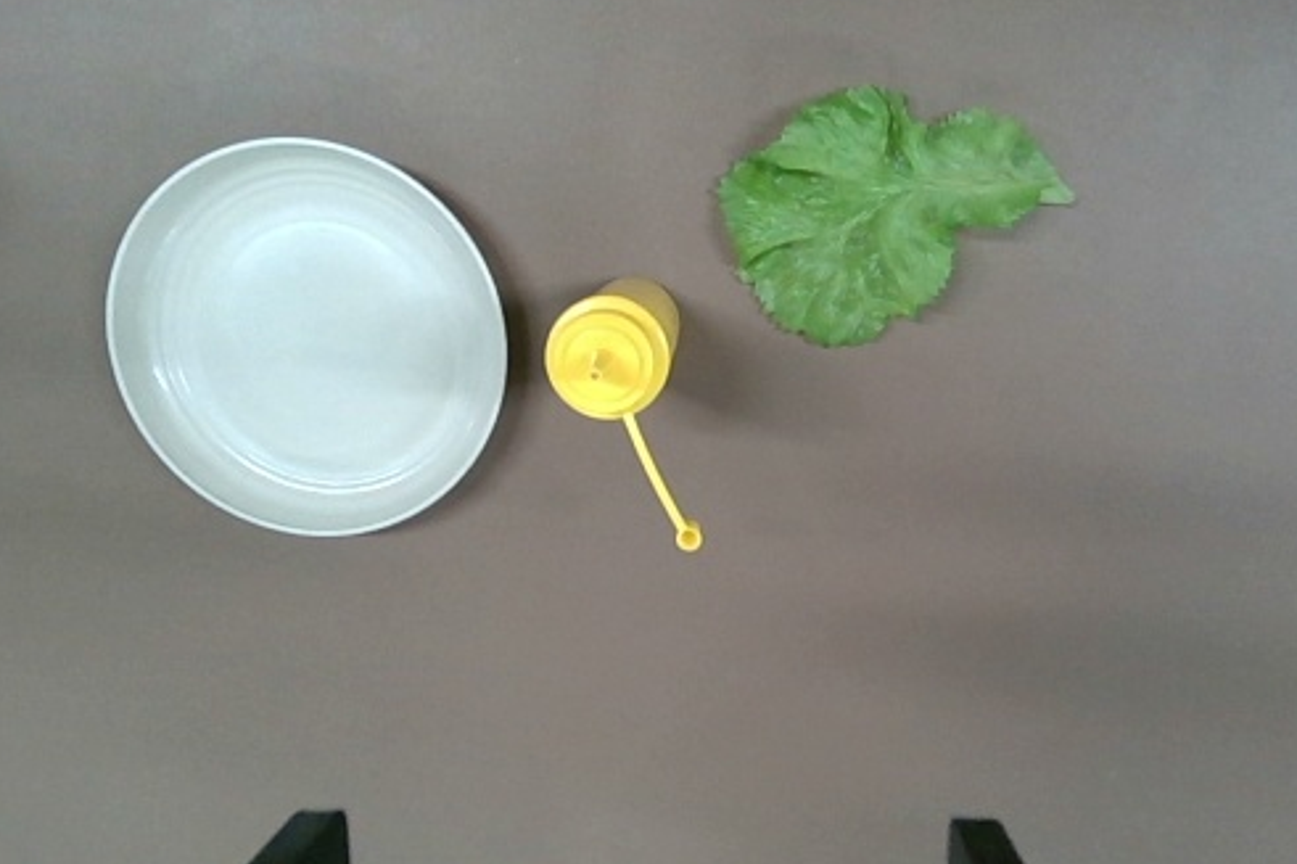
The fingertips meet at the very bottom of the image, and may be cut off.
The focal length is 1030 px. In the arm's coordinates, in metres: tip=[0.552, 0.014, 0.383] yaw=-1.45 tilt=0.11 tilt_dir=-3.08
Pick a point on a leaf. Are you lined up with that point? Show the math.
Leaf: at (851, 212)
Going straight down, the gripper lands at: (701, 419)
Error right in the picture ≈ 0.076 m
Error up in the picture ≈ 0.106 m
Picture right, in the arm's axes = (cos(yaw), sin(yaw)) = (cos(-1.45), sin(-1.45)) = (0.121, -0.993)
Picture up, in the arm's axes = (-sin(yaw), cos(yaw)) = (0.993, 0.121)
Move = error right * picture right + error up * picture up = 0.076 * (0.121, -0.993) + 0.106 * (0.993, 0.121) = (0.114, -0.063) m
New position = tip + move = (0.552, 0.014) + (0.114, -0.063) = (0.666, -0.049) m
Length of the move = sqrt(0.114^2 + (-0.063)^2) = 0.130 m
Lined up (within 0.02 m)? 0.130 >= 0.02, so no
